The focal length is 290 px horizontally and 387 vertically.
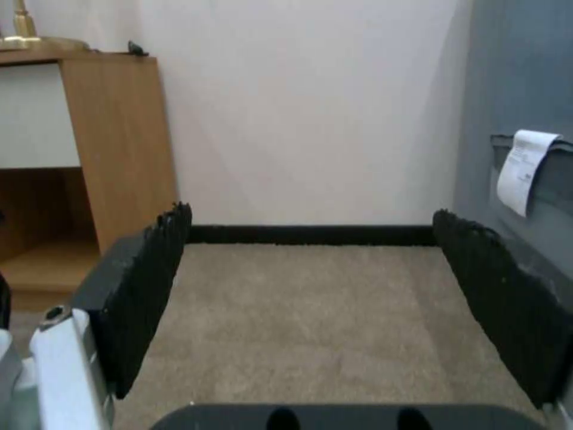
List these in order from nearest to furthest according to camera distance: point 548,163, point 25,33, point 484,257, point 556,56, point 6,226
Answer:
point 484,257 → point 548,163 → point 556,56 → point 25,33 → point 6,226

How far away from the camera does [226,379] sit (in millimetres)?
530

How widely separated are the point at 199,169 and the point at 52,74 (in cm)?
41.4

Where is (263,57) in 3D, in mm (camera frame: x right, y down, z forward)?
(-64, -331, 804)

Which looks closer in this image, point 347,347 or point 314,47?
point 347,347

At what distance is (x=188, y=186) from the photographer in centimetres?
92.9

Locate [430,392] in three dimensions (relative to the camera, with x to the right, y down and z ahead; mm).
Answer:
(241, 221, 485)

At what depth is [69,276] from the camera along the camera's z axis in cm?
70.3

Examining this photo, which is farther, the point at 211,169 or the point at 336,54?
the point at 211,169

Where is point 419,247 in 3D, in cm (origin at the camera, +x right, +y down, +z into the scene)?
(39.0, 6.8, 85.3)

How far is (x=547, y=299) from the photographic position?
0.240ft

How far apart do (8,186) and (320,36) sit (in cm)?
89.4

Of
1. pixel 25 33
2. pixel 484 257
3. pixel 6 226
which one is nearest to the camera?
pixel 484 257

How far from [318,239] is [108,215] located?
21.92 inches

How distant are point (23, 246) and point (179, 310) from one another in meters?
0.510

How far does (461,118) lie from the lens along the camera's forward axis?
2.480 feet

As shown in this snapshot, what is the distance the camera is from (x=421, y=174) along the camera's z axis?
2.662 ft

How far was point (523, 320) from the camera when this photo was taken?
0.080m

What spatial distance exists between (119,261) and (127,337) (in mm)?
17

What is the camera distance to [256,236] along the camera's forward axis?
3.032 ft

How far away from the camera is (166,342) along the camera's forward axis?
613 millimetres

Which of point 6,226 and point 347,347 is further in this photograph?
point 6,226

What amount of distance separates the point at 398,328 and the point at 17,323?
87.0cm
